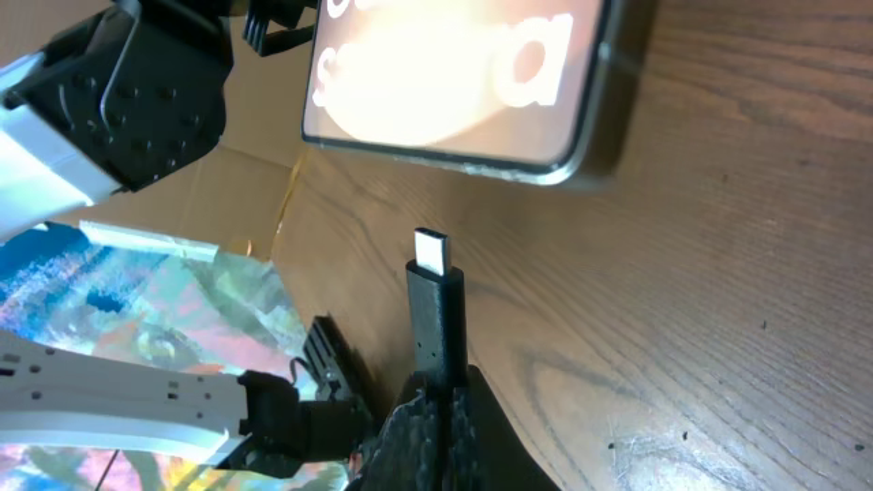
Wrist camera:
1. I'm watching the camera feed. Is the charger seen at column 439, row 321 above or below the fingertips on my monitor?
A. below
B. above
B. above
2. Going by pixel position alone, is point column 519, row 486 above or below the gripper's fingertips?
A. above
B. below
B. below
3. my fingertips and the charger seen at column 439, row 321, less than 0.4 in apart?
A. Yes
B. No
B. No
